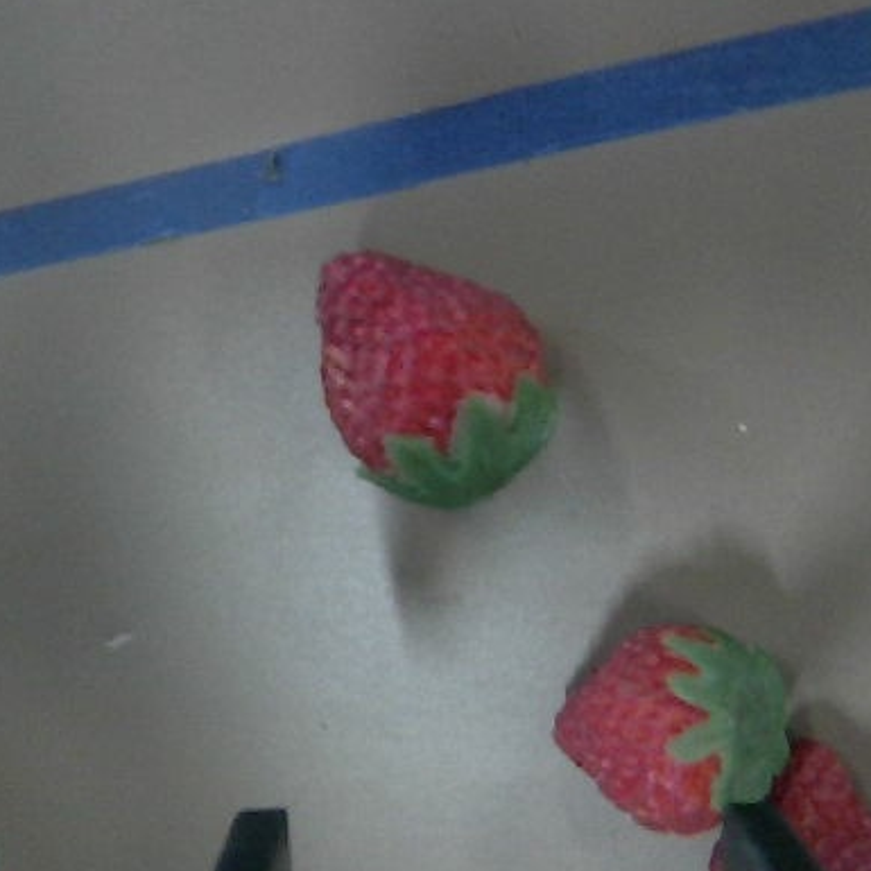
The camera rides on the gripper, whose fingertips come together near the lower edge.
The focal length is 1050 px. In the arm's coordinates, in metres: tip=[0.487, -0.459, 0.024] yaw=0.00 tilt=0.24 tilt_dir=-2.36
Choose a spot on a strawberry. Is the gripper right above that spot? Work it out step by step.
Strawberry: pixel (437, 399)
Where the gripper would land: (521, 758)
Offset right in the picture ≈ -0.009 m
Offset up in the picture ≈ 0.071 m
Picture right, in the arm's axes = (cos(yaw), sin(yaw)) = (cos(0.00), sin(0.00)) = (1.000, 0.000)
Picture up, in the arm's axes = (-sin(yaw), cos(yaw)) = (0.000, 1.000)
Move = offset right · picture right + offset up · picture up = -0.009 · (1.000, 0.000) + 0.071 · (0.000, 1.000) = (-0.009, 0.071) m
New position = tip + move = (0.487, -0.459) + (-0.009, 0.071) = (0.478, -0.388) m
Length of the move = √((-0.009)² + 0.071²) = 0.072 m
Lined up (within 0.02 m)? 0.072 ≥ 0.02, so no
